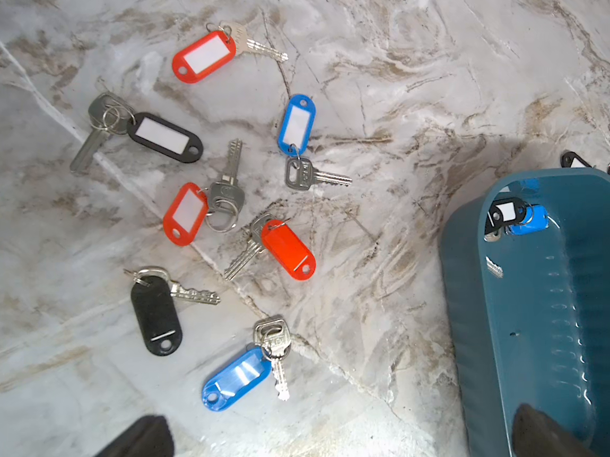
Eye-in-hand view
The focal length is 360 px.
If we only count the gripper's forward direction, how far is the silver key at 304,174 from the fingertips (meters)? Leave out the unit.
0.197
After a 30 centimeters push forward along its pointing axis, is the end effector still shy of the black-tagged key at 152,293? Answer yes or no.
no
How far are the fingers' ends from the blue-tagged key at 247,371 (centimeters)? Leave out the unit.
16.4
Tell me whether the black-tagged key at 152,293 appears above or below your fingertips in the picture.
above
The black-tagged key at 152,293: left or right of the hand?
left
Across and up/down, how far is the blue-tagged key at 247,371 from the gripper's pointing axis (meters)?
0.064 to the left, 0.101 down
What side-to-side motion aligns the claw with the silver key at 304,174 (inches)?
1.2 to the left
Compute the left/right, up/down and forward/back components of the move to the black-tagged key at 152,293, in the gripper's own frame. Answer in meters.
0.121 to the left, 0.049 down, 0.122 forward
